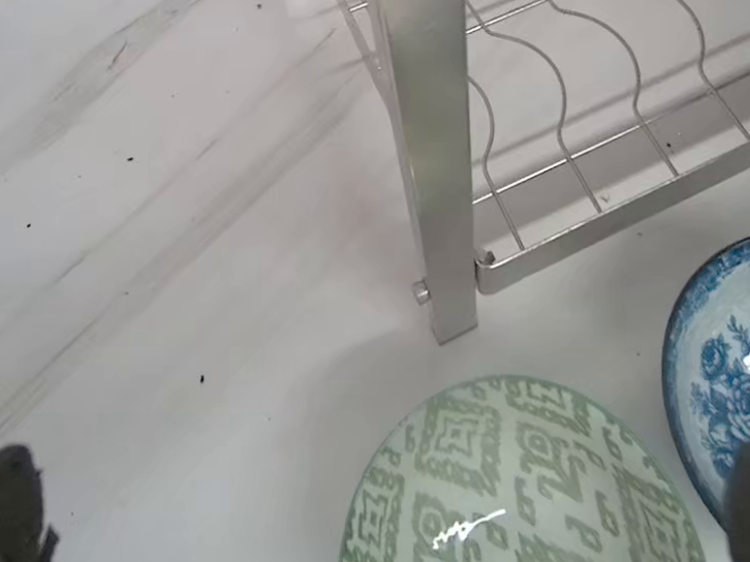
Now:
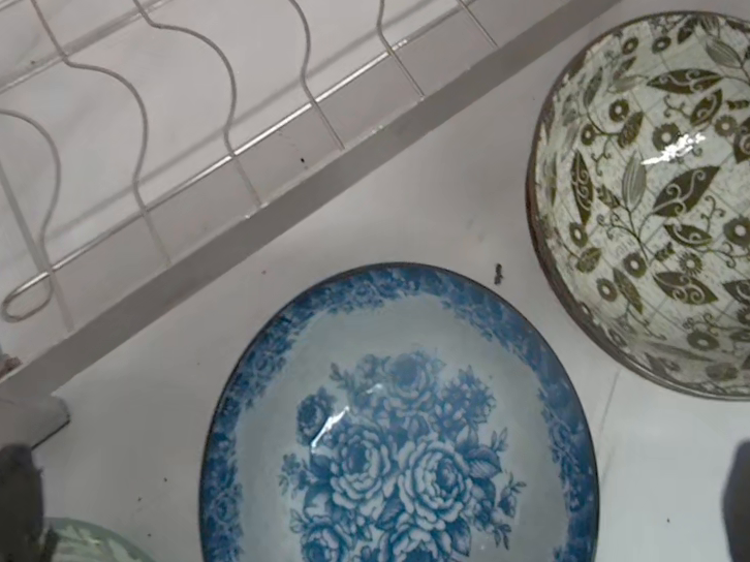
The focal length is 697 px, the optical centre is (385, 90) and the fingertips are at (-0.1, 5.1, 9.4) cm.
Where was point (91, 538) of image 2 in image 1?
[569, 400]
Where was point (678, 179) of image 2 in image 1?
out of view
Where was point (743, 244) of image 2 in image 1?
out of view
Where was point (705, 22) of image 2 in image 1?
out of view
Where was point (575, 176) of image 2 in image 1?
out of view
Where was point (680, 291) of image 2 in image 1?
out of view
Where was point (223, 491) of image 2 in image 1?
[675, 389]
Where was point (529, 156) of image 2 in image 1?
out of view
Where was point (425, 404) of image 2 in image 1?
out of view
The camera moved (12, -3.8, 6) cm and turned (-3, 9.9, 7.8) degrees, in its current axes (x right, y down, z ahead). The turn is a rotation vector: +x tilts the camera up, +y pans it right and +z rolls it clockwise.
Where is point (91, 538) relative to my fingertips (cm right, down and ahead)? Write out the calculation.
Same point in image 1: (569, 400)
Lens distortion: small
Corrected for the turn = (569, 400) rotated by (3, -9.9, -7.8) degrees = (478, 330)
Shift in x = 478 − 91 = 387 px
Pixels from centre = 478 − 385 = 93 px
Depth = (focal length × move right − pixels from centre × move ahead) / shift = (697 × 12 − 93 × 6) / 387 = (8364 − 558) / 387 = 7806 / 387 = 20.2 cm
Right of the camera ≈ -8.5 cm
Down from the camera ≈ 12.2 cm
From the fingertips = (right, down, depth) − fingertips = (-8.5, 12.2, 20.2) − (-0.1, 5.1, 9.4) = (-8.4, 7.1, 10.8) cm
Would the fingertips close on that exact spot? no
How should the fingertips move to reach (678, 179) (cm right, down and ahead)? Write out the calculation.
Same point in image 1: out of view, so can't triangulate
Depth ≈ 27.3 cm
Right of the camera ≈ 11.5 cm
Down from the camera ≈ 3.3 cm
From the fingertips = (right, down, depth) − fingertips = (11.5, 3.3, 27.3) − (-0.1, 5.1, 9.4) = (11.6, -1.8, 17.9) cm
Would the fingertips close on that exact spot? no
